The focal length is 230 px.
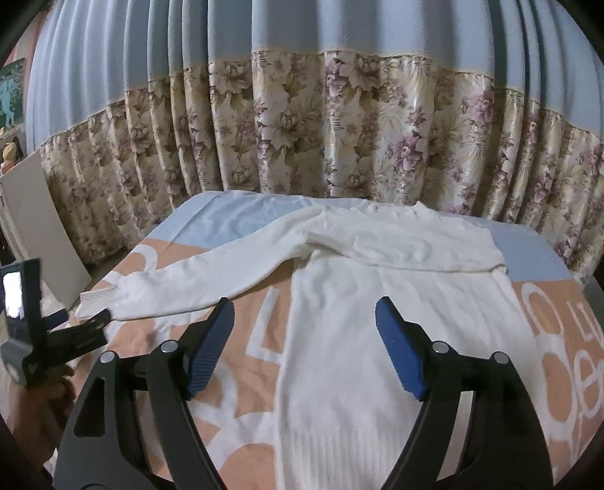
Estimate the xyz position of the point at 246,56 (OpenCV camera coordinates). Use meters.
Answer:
(-0.186, -0.618, 0.581)

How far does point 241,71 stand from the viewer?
2.011ft

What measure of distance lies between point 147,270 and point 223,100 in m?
0.58

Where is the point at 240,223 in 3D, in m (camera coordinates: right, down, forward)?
(-0.129, -0.037, 0.475)

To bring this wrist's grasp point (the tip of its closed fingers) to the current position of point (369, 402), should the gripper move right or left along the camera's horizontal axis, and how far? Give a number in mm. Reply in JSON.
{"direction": "right", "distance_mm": 65}

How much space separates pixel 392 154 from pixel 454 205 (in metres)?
0.27

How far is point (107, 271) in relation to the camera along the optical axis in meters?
1.15

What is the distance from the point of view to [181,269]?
0.35 metres

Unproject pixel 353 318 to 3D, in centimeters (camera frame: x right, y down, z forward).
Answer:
(6.5, 9.7, 27.8)

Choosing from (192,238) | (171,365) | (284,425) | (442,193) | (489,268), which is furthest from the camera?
(442,193)

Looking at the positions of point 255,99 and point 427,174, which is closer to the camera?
point 255,99

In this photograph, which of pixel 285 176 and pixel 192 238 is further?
pixel 285 176

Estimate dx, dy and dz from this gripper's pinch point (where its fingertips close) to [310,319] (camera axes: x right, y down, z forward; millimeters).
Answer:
(8, 60, 148)

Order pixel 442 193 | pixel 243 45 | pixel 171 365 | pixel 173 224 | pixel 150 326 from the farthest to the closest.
1. pixel 442 193
2. pixel 243 45
3. pixel 173 224
4. pixel 150 326
5. pixel 171 365

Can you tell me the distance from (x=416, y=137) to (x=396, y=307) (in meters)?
0.49

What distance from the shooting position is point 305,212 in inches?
18.74

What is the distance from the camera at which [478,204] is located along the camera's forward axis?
2.087 ft

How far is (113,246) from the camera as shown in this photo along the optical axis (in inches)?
48.29

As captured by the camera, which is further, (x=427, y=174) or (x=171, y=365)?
(x=427, y=174)

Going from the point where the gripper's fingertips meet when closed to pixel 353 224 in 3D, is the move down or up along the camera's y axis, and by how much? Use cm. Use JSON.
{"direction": "up", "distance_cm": 6.9}

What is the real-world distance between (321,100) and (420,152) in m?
0.35

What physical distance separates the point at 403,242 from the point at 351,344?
233mm

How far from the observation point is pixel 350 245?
0.40 metres

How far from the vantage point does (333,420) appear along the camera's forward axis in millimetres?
173

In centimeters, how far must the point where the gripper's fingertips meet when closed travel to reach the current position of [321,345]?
14.6

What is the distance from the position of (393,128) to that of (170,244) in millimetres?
672

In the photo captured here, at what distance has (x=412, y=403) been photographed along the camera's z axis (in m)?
0.18
